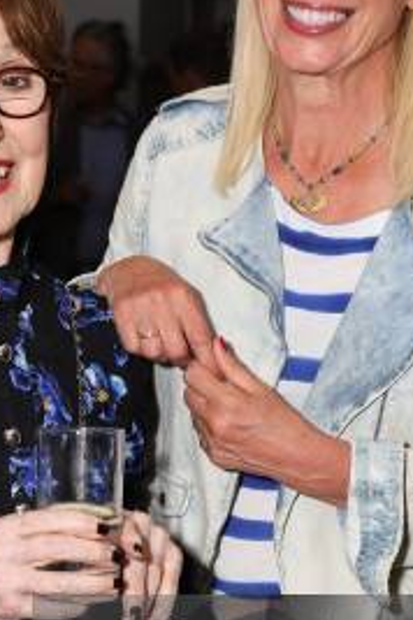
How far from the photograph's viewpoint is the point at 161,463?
5.77ft

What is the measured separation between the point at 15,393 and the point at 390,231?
468 millimetres

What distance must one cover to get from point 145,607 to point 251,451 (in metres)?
0.23

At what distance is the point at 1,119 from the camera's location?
4.82 ft

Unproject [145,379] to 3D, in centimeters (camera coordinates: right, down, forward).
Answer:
(-7, 8, 165)

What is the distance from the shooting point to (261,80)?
5.95 feet

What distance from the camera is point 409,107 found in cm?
171

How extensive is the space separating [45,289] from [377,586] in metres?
0.49

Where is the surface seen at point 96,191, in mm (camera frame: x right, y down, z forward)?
(-410, -438, 5473)

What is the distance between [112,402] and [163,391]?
188 mm

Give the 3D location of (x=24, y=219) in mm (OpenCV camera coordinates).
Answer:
(-200, -99, 1609)

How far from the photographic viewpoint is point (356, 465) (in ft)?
5.08

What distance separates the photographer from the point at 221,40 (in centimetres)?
491

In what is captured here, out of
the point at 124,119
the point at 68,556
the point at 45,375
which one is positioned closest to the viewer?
the point at 68,556

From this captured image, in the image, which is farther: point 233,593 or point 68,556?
point 233,593

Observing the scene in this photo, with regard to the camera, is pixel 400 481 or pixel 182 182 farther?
pixel 182 182

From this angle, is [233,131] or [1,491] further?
[233,131]

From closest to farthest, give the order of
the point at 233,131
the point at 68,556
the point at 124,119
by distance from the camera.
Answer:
the point at 68,556, the point at 233,131, the point at 124,119

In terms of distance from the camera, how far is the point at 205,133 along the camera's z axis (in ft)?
6.07

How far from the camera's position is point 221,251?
1722mm

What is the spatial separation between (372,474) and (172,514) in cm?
28

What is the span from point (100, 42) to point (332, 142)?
398 centimetres

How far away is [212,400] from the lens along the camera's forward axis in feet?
5.05
